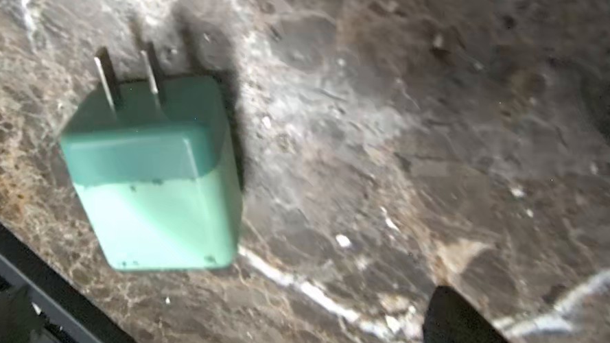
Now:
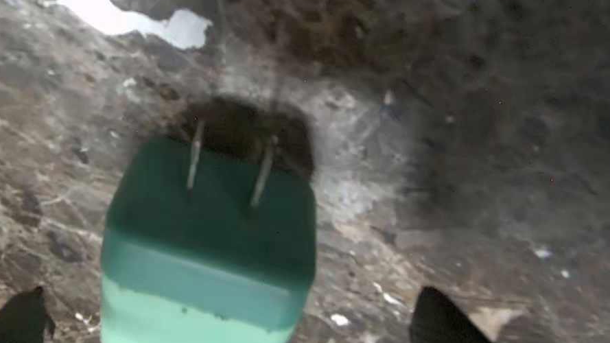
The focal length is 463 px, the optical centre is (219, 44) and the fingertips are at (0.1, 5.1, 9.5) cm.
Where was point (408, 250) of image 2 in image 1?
[417, 177]
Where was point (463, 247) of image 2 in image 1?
[460, 180]
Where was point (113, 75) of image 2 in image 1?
out of view
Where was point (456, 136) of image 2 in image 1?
[480, 81]
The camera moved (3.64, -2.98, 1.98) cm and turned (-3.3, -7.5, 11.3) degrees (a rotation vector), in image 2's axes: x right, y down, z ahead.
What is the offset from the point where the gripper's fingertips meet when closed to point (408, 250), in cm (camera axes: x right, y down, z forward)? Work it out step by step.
Match in image 1: (417, 177)
Lens distortion: small
Corrected for the turn = (417, 177) rotated by (3.3, 7.5, -11.3) degrees = (512, 107)
Disparity in y = 107 − 250 = -143 px
Pixels from centre = 107 − 44 = 63 px
Depth = (focal length × move down − pixels from centre × move ahead) ÷ disparity = (463 × (-2.98) − 63 × 1.98) ÷ (-143) = (-1379.74 − 124.74) ÷ (-143) = -1504.48 ÷ (-143) = 10.5 cm
Right of the camera ≈ 4.3 cm
Down from the camera ≈ 4.3 cm
From the fingertips = (right, down, depth) − fingertips = (4.3, 4.3, 10.5) − (0.1, 5.1, 9.5) = (4.2, -0.8, 1.0) cm
Is that point where the fingertips would close? maybe
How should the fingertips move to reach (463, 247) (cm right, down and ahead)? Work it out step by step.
Match in image 1: (460, 180)
Lens distortion: small
Corrected for the turn = (460, 180) rotated by (3.3, 7.5, -11.3) degrees = (561, 103)
Disparity in y = 103 − 247 = -144 px
Pixels from centre = 103 − 44 = 59 px
Depth = (focal length × move down − pixels from centre × move ahead) ÷ disparity = (463 × (-2.98) − 59 × 1.98) ÷ (-144) = (-1379.74 − 116.82) ÷ (-144) = -1496.56 ÷ (-144) = 10.4 cm
Right of the camera ≈ 5.5 cm
Down from the camera ≈ 4.3 cm
From the fingertips = (right, down, depth) − fingertips = (5.5, 4.3, 10.4) − (0.1, 5.1, 9.5) = (5.4, -0.8, 0.9) cm
Is that point where the fingertips would close? no
